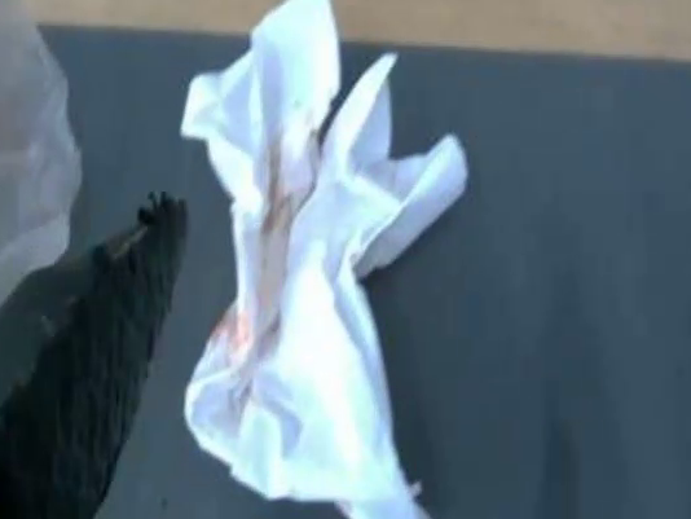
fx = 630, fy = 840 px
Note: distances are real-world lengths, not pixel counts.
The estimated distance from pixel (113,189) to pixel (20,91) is 3.2 centimeters.
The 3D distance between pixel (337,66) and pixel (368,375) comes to 5.7 centimeters.
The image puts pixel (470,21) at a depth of 20.0 centimeters.
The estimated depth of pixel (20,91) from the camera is 15.1 centimeters.
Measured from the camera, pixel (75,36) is 19.6 centimeters away.
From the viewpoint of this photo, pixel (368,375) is 13.1 centimeters away.
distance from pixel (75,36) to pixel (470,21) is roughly 12.3 centimeters
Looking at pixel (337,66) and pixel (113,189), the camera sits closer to pixel (337,66).
